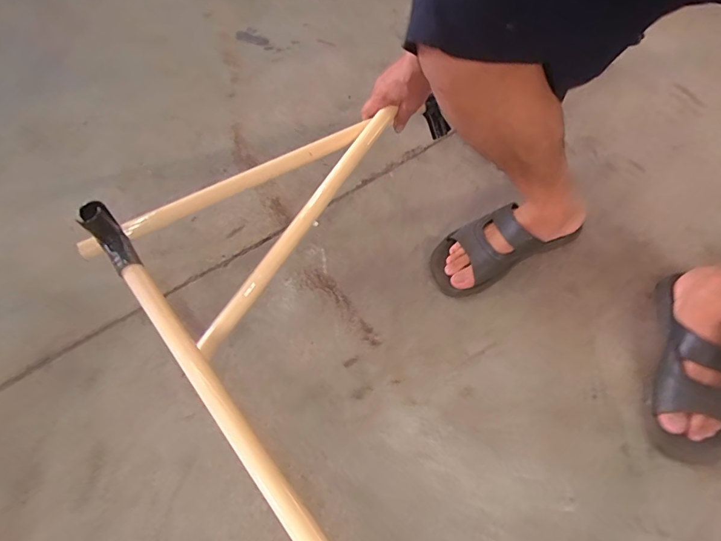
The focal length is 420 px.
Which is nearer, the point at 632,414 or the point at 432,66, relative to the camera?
the point at 432,66

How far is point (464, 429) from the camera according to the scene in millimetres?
582

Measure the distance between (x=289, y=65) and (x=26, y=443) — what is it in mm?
891

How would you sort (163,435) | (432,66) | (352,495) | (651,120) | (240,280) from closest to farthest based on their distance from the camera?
(432,66), (352,495), (163,435), (240,280), (651,120)

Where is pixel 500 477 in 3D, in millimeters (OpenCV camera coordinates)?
(184, 269, 550)

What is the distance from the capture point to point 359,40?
1041mm

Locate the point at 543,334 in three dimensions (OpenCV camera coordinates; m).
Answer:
(0.287, 0.099, 0.652)

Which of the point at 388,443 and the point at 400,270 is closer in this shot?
the point at 388,443

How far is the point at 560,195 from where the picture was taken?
631 millimetres

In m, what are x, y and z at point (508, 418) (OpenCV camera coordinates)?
(0.206, 0.205, 0.584)

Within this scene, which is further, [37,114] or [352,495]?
[37,114]

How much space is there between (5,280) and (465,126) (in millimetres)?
836

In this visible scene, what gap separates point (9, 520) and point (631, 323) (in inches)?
36.82

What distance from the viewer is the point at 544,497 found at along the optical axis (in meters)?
0.54

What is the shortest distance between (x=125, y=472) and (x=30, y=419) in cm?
17.9

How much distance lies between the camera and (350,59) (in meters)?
1.00

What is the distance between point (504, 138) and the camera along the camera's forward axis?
48.2cm

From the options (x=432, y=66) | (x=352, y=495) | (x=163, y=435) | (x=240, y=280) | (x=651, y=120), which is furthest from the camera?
(x=651, y=120)

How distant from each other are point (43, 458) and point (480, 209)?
2.590ft

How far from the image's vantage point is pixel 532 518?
52.9 cm

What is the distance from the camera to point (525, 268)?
71.0cm

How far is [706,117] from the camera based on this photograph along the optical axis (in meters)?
0.90

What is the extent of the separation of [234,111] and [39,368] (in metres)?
0.60
